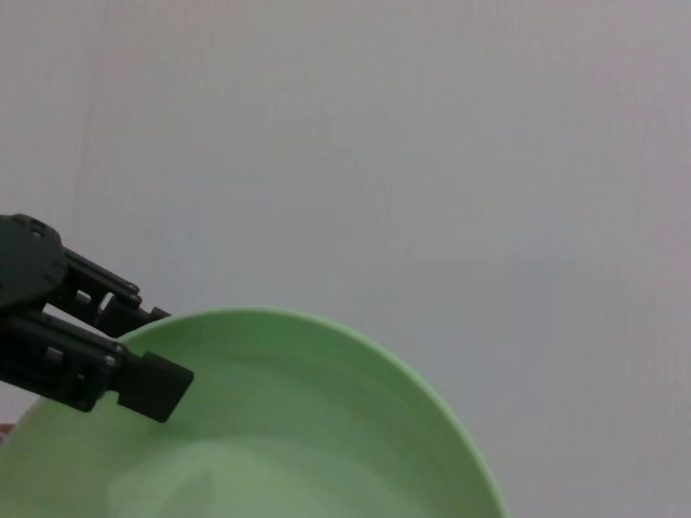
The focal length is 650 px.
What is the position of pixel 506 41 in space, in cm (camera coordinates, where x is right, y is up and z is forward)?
(11.0, 15.7, 47.1)

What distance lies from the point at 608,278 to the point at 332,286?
0.196 m

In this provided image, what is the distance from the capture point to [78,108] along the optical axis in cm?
59.5

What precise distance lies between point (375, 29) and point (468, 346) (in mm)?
249

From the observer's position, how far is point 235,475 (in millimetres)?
261

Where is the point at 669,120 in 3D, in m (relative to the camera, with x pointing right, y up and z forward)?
(0.210, 0.093, 0.438)

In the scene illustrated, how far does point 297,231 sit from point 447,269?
122 mm

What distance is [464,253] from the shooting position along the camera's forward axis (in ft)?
1.546

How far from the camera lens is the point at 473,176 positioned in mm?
473

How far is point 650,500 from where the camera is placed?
422 mm

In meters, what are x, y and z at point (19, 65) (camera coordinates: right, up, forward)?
(-0.292, 0.172, 0.579)

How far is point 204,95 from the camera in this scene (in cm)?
54.7

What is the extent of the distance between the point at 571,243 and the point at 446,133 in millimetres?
119

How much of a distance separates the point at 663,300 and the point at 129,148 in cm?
43.8

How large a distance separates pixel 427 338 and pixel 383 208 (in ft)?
0.334

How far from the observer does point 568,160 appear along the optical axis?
454 millimetres

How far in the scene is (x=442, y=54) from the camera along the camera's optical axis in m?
0.485

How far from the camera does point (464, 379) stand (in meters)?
0.461
